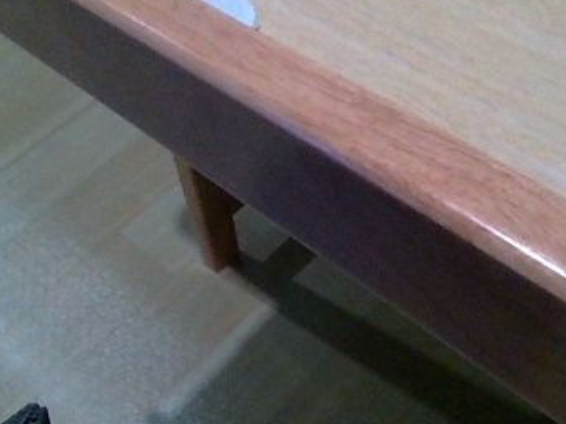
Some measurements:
Question: what depth is the surface at (152, 227) at
Give it in centimetres. Digits only.
Answer: 101.7

Question: Between the surface at (538, 137) and the surface at (87, 358), what's closest to the camera?
Answer: surface at (538, 137)

Question: What's the camera's distance to the surface at (119, 234) in centimetres? Digits only.
Answer: 101.5

Question: From where this photo was taken, how far away is the surface at (171, 221) in centimetres? Digits only.
Answer: 102.2

